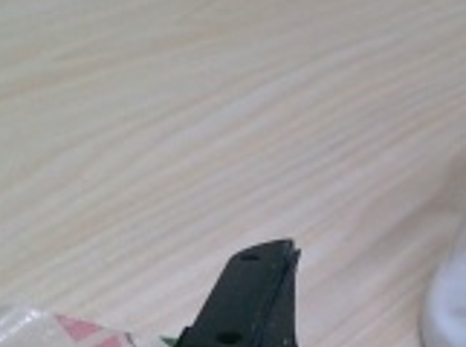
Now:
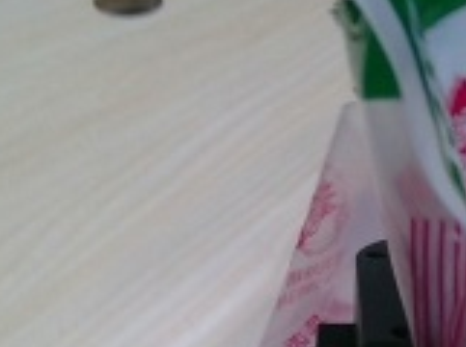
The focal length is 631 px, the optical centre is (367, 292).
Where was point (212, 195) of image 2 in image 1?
[288, 145]
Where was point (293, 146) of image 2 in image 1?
[380, 109]
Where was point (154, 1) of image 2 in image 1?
out of view
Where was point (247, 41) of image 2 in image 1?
out of view
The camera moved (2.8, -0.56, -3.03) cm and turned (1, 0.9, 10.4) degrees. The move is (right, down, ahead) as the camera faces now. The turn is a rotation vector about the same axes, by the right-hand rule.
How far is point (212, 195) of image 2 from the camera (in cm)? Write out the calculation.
In image 1: (288, 145)
Lens distortion: small
Without the rotation = (288, 145) rotated by (-1, -0.9, -10.4) degrees = (254, 174)
Shift in x = 254 - 212 = 42 px
Pixels from centre = 254 - 367 = -113 px
Depth = (focal length * move right - pixels from centre * move ahead) / shift = (631 * 2.8 - (-113) * (-3.03)) / 42 = (1766.8 - 342.39) / 42 = 1424.41 / 42 = 33.9 cm
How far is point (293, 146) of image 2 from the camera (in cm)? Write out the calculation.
In image 1: (380, 109)
Lens distortion: small
Without the rotation = (380, 109) rotated by (-1, -0.9, -10.4) degrees = (338, 122)
Shift in x = 338 - 293 = 45 px
Pixels from centre = 338 - 367 = -29 px
Depth = (focal length * move right - pixels from centre * move ahead) / shift = (631 * 2.8 - (-29) * (-3.03)) / 45 = (1766.8 - 87.87) / 45 = 1678.93 / 45 = 37.3 cm
